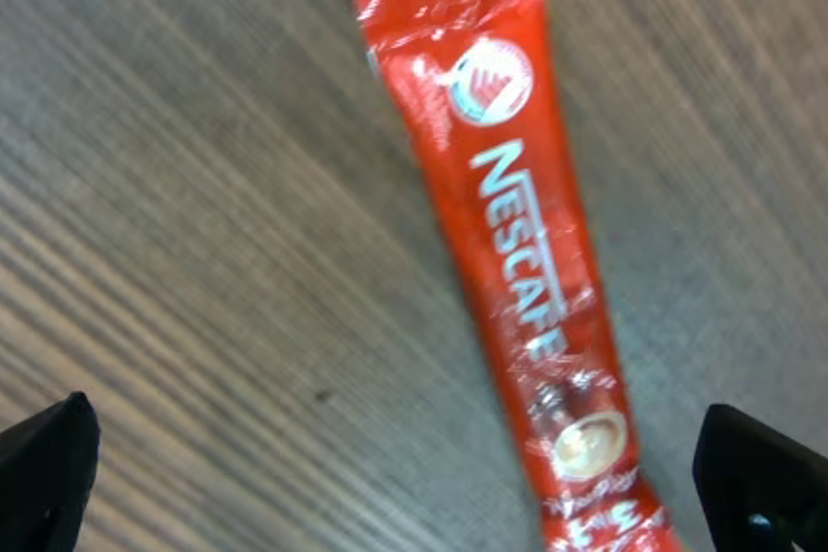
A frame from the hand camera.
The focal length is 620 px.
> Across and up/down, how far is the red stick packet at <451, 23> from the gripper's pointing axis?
The gripper should go 0.009 m to the right and 0.055 m up.
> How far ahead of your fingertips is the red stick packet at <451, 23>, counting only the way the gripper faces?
0.041 m more.
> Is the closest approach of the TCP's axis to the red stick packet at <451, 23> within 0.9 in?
No.
